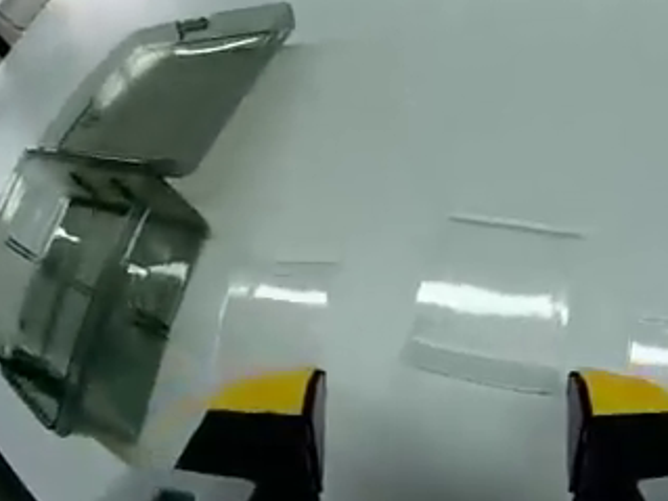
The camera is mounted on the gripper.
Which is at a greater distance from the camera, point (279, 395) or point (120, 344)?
point (120, 344)
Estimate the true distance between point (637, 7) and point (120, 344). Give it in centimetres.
about 29.5 cm
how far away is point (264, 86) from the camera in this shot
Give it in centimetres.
about 23.8 cm
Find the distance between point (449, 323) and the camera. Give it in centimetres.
about 14.6 cm
